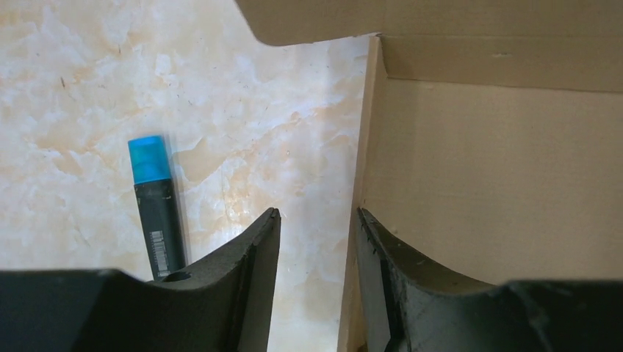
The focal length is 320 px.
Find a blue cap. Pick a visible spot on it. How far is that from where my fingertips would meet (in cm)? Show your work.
Where the fingertips would meet: at (316, 217), depth ≈ 14.9 cm
Blue cap: at (148, 152), depth ≈ 22.3 cm
Forward = object depth − fingertip depth = 22.3 − 14.9 = 7.4 cm
Right of the fingertips ≈ -11.9 cm
Down from the fingertips ≈ -3.6 cm
Straight-line distance = √(forward² + right² + down²) = √(7.4² + (-11.9)² + (-3.6)²) = 14.5 cm
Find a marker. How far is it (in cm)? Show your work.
Position in the image: (154, 190)
Edge pixels: (138, 211), (175, 204)
Apparent size = √((175 − 138)² + (211 − 204)²) = 38 px
True size ≈ 2.6 cm
Distance = focal length × true size / apparent size = 320 × 2.6 / 38 = 21.9 cm
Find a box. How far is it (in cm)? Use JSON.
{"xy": [489, 176], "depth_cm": 19.6}
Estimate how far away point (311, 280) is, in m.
0.22
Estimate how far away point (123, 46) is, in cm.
24.4
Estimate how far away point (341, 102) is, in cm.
21.5
